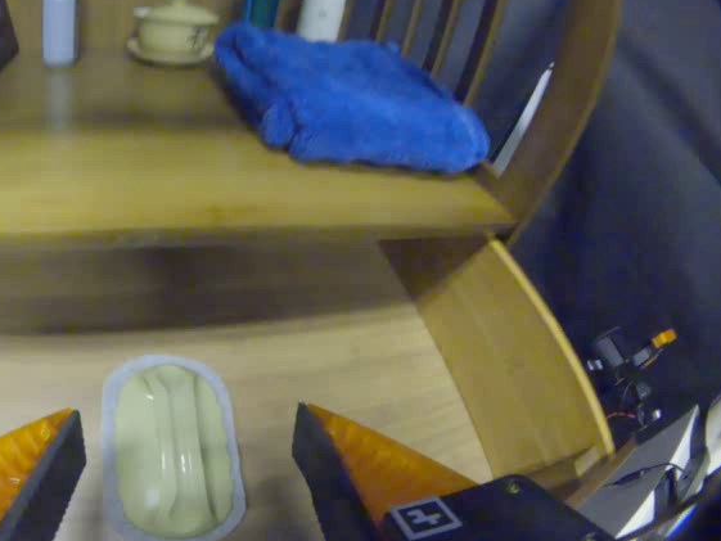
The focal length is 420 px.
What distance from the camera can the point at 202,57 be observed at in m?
0.315

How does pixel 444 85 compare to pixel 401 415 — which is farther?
pixel 444 85

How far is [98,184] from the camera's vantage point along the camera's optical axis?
0.167 m

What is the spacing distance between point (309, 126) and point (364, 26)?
282 millimetres

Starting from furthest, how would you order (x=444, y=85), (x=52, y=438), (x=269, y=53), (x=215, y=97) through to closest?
(x=444, y=85) > (x=215, y=97) > (x=269, y=53) > (x=52, y=438)

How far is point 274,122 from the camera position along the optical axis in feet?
0.743

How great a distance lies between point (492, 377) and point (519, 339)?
0.133 ft

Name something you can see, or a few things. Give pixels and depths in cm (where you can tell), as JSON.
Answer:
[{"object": "folded blue towel", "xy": [347, 103], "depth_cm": 23.2}, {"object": "clear wrapper", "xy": [174, 450]}, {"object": "saucer", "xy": [174, 59], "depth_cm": 29.5}, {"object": "wooden counter", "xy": [32, 179], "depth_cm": 15.1}]

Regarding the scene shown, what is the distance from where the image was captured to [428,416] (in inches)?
11.51

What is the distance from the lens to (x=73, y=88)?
0.234 meters

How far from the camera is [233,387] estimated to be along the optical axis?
0.241 m

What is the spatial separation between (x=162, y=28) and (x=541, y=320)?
15.07 inches

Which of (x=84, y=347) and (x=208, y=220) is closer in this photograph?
(x=208, y=220)

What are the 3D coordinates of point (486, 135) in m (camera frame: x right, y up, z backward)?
(0.105, 0.111, -0.299)

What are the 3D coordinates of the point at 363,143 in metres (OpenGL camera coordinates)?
(0.006, 0.085, -0.242)

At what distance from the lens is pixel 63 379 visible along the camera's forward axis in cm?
18.9

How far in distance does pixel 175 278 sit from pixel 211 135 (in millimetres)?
118

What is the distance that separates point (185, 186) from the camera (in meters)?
0.189
